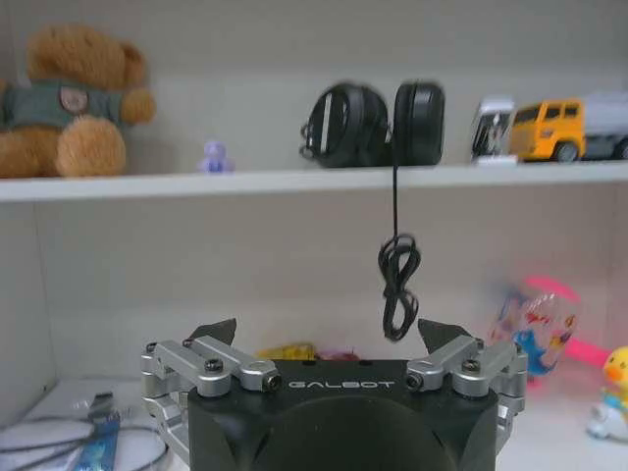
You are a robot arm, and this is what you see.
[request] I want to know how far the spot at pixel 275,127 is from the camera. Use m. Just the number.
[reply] 0.602
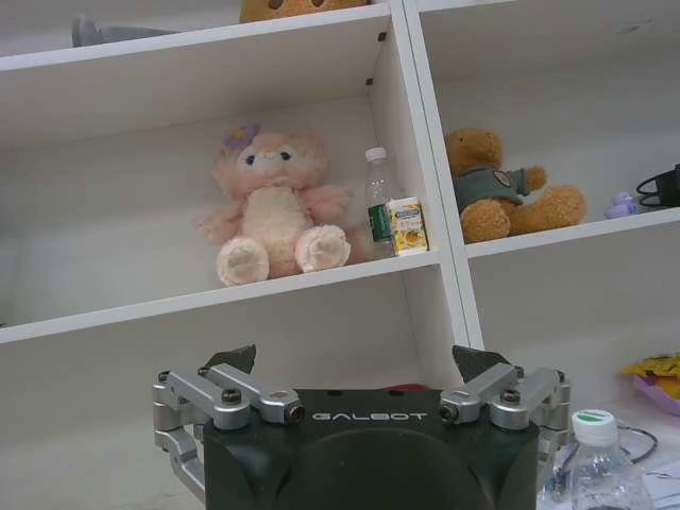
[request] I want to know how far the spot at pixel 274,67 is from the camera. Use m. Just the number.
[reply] 0.641
